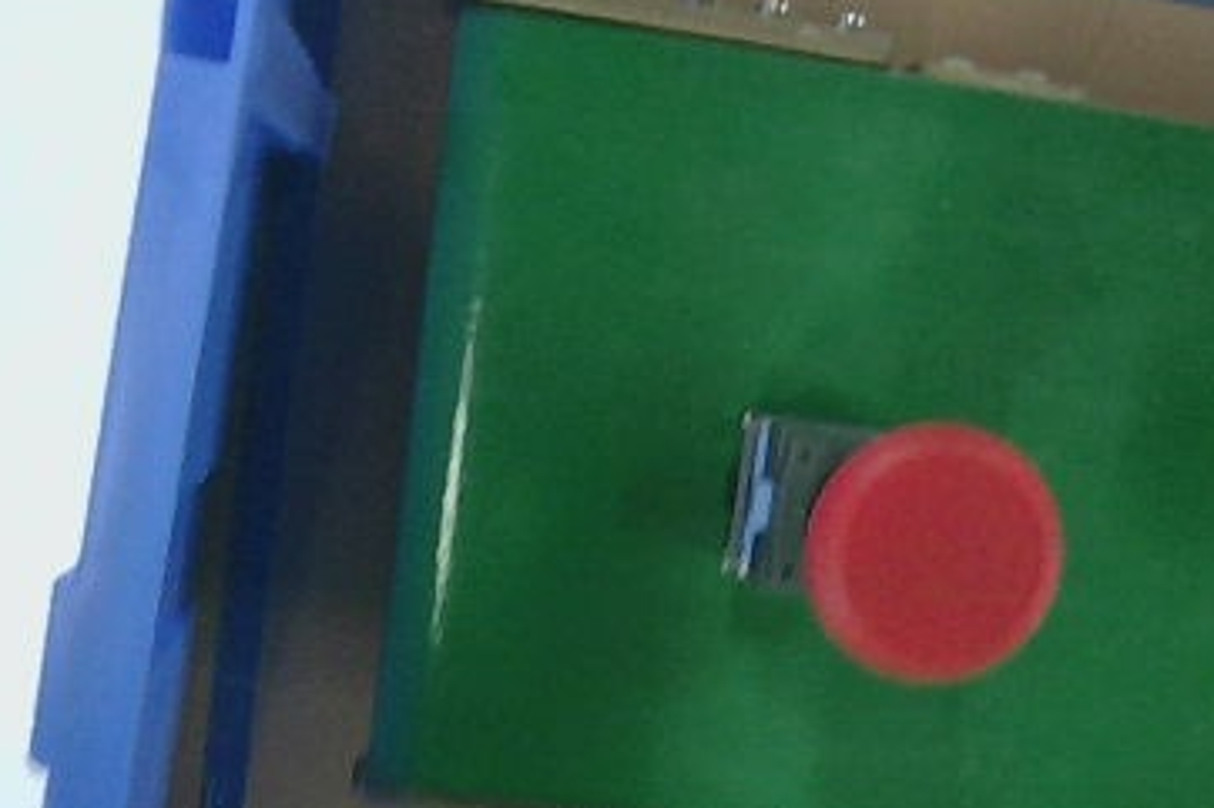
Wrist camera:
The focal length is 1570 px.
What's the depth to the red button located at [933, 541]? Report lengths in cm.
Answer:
27.1 cm.
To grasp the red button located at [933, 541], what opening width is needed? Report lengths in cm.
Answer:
4.4 cm.
